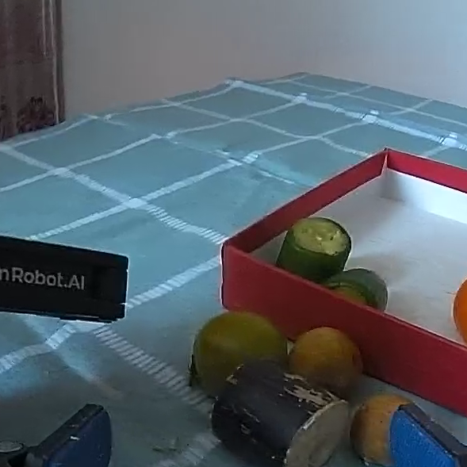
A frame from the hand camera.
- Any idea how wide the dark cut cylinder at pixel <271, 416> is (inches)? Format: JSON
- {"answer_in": 1.7}
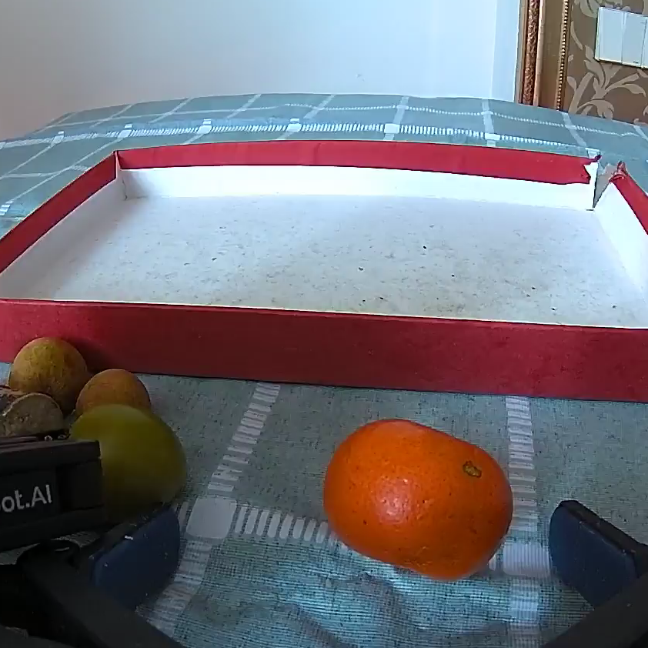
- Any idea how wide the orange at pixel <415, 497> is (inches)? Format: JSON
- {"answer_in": 1.7}
